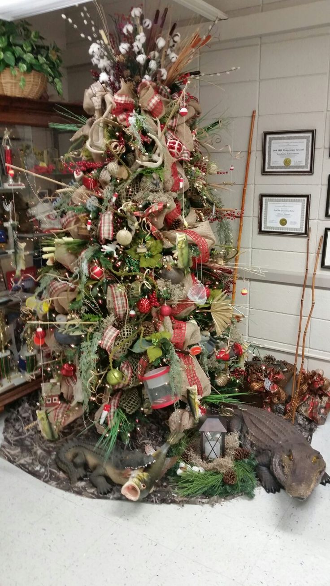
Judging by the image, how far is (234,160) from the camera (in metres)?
2.90

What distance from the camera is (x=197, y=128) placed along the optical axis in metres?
2.40

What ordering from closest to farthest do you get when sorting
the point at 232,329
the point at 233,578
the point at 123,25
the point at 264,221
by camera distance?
the point at 233,578, the point at 123,25, the point at 232,329, the point at 264,221

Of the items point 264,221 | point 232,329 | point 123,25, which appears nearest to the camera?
point 123,25

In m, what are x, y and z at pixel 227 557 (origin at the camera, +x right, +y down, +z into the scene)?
(0.24, 1.02, 1.77)

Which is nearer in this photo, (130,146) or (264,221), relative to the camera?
(130,146)

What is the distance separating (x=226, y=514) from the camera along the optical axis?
1995 millimetres

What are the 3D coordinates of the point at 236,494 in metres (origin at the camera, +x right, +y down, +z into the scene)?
(0.33, 0.93, 2.10)

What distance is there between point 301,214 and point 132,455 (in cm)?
167

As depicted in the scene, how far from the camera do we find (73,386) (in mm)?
2396

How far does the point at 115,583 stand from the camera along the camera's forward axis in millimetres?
1662

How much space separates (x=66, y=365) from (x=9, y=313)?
0.74 metres

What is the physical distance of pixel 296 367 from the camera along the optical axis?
285 cm

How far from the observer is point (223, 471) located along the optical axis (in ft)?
6.97

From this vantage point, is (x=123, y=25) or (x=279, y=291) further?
(x=279, y=291)

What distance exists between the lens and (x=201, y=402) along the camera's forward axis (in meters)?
2.35

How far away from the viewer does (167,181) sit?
208 cm

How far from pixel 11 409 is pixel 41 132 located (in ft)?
5.69

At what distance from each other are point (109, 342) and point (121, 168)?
79cm

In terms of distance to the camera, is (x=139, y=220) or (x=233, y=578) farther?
(x=139, y=220)

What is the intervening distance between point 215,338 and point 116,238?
787 mm

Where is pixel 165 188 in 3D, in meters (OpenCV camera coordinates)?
(0.00, -0.48, 2.10)

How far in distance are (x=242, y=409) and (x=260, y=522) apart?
2.01 ft
